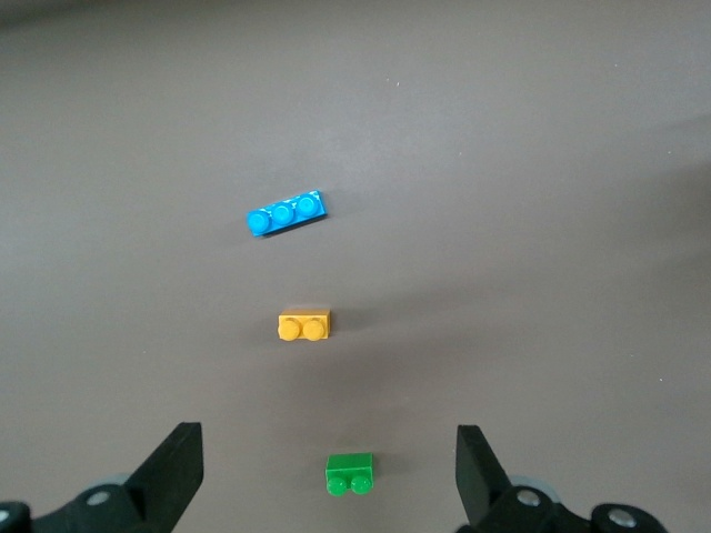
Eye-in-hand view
**Question:** how far left or right do the fingers have to go to be in line with the yellow block @ 309,324
[millimeters]
**Answer:** left: 53 millimetres

**Question:** how far in front of the tool tip is the yellow block @ 309,324, along the approach
[millimeters]
**Answer:** 378 millimetres

